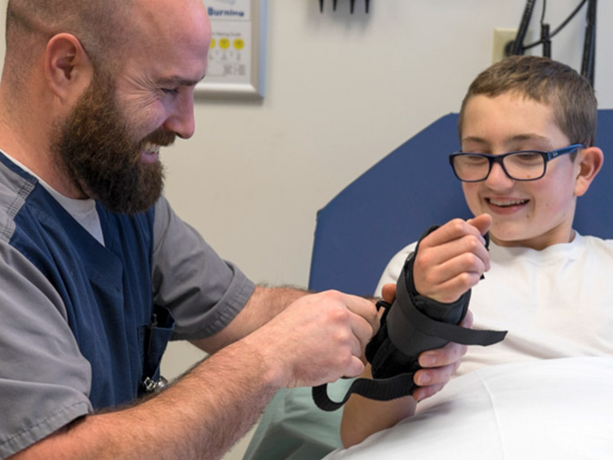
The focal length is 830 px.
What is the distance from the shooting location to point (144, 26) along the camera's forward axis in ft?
3.61

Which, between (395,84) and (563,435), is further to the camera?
(395,84)

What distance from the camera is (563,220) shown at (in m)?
1.38

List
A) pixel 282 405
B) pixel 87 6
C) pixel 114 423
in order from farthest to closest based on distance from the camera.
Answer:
1. pixel 282 405
2. pixel 87 6
3. pixel 114 423

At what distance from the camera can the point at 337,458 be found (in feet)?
3.36

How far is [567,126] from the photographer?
1.35 m

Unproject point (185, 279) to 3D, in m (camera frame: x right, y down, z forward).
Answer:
(-0.21, 0.08, 1.41)

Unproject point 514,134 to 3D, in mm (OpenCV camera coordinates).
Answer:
(330, -151, 1306)

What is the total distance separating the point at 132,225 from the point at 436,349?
21.2 inches

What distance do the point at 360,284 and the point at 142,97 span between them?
65cm

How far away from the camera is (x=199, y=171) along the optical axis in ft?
6.64

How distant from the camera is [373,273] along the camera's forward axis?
5.29 feet

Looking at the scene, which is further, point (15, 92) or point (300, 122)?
point (300, 122)

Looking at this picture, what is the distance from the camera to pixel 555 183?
132cm

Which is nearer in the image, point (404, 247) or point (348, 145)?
point (404, 247)

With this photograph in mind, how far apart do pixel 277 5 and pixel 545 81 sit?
31.2 inches

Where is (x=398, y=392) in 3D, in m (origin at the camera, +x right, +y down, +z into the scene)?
(0.12, 0.21, 1.06)

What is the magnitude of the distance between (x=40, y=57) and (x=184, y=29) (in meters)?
0.19

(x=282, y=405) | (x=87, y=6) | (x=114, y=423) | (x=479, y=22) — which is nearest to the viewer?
(x=114, y=423)

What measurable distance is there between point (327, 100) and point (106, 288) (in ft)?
3.16

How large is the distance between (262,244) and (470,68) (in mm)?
659

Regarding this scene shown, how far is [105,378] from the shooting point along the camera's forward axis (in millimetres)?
1117

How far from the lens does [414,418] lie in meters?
1.09
